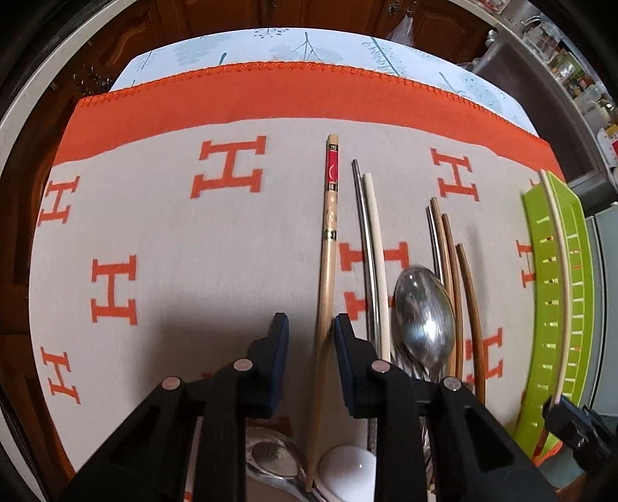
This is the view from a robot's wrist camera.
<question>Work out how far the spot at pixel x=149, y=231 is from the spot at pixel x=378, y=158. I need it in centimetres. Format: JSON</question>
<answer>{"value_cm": 16.5}</answer>
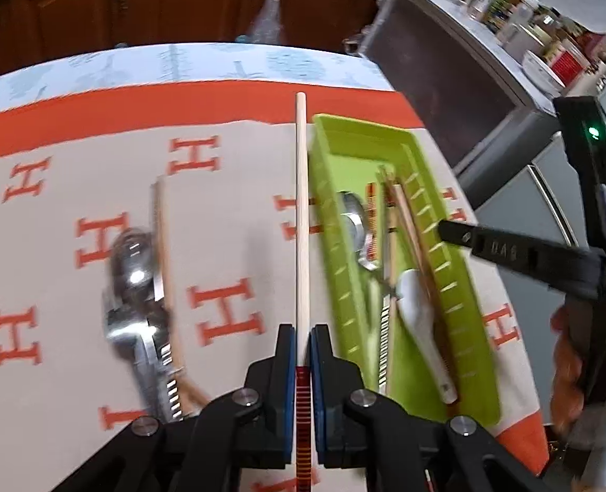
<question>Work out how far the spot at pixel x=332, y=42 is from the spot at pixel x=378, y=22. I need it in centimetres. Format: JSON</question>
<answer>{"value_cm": 17.9}</answer>
